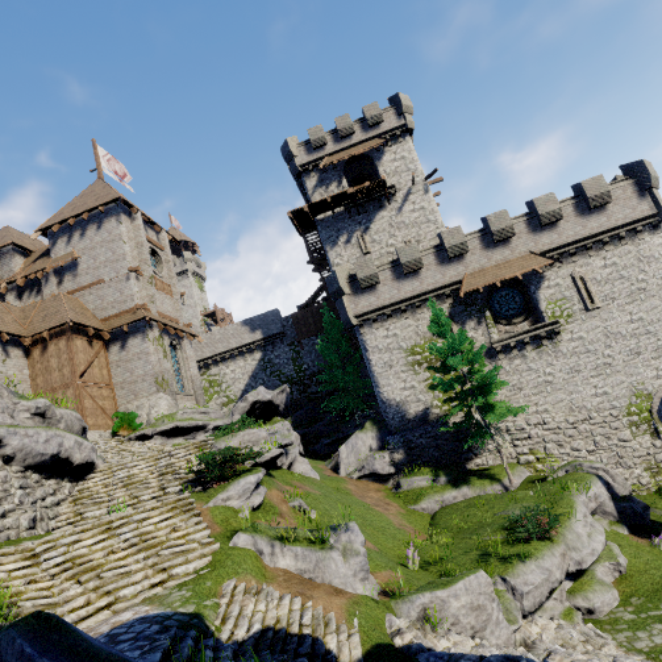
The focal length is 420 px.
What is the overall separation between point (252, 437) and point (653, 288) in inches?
986

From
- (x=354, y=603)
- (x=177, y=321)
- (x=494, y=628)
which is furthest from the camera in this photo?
(x=177, y=321)

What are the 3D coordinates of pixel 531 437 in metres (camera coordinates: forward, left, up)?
(24.39, -11.71, -6.26)

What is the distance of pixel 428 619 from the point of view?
33.6ft

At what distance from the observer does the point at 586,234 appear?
26449mm

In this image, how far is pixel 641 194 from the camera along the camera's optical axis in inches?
1037

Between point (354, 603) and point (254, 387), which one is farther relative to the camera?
point (254, 387)

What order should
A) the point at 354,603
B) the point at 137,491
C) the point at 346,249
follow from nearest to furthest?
1. the point at 354,603
2. the point at 137,491
3. the point at 346,249

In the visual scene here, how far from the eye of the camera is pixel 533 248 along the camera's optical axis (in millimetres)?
26895

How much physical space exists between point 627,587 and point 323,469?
1721 cm

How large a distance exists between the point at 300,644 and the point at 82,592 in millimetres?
5031

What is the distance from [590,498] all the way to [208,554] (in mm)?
16103

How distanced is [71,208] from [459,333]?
28879 mm

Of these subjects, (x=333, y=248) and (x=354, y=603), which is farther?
(x=333, y=248)

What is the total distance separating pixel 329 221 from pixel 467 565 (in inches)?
1126

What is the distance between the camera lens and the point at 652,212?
26.0m

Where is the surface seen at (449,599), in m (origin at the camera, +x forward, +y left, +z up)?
(10.75, -3.11, -7.04)

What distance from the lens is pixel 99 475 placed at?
16.3 metres

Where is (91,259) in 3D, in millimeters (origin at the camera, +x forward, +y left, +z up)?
(29610, 16691, 4921)

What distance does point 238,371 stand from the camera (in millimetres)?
43413

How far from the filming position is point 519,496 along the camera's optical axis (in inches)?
745

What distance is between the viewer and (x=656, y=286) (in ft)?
83.5
